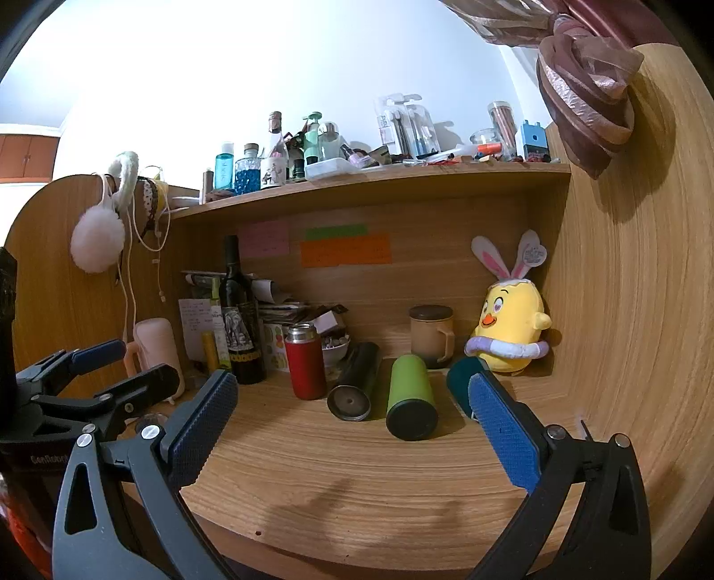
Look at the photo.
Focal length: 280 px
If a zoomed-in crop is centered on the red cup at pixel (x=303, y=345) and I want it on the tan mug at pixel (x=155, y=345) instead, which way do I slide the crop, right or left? Left
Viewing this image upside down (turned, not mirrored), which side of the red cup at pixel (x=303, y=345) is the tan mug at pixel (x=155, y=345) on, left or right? Right
